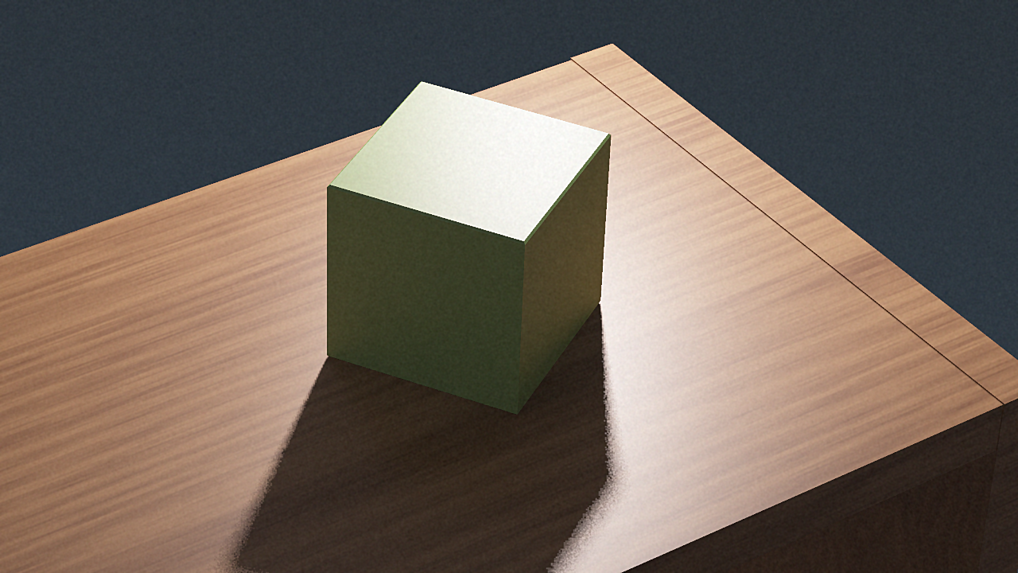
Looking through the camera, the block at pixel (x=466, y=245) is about 838 mm away.
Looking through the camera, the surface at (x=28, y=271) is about 907 mm away.
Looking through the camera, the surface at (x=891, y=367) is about 886 mm away.
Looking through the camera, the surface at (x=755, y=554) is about 844 mm away.
